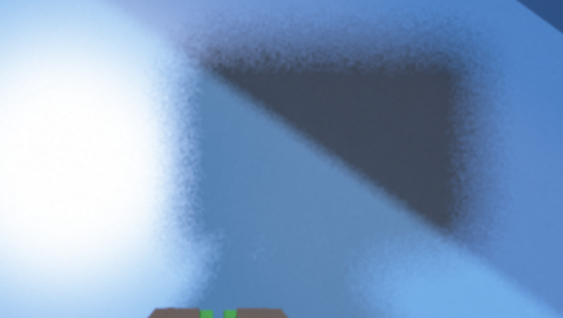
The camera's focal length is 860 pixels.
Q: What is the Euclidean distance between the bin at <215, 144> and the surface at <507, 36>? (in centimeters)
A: 6 centimetres.
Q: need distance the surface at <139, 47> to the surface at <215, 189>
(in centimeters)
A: 3 centimetres.
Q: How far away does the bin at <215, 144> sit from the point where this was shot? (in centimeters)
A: 17 centimetres.
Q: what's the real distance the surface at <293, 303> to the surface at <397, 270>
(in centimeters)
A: 2 centimetres.
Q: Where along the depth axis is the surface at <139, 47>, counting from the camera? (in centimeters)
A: 17 centimetres.
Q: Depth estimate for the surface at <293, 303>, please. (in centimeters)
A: 17 centimetres.
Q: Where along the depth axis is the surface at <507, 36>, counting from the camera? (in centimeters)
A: 18 centimetres.
